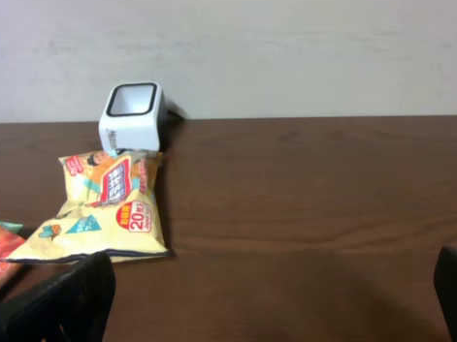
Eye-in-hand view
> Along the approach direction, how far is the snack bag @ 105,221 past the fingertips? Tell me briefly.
Looks like 17.7 cm.
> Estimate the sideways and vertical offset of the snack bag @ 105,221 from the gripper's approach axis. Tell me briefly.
You'd move 15.8 cm left and 10.1 cm down.
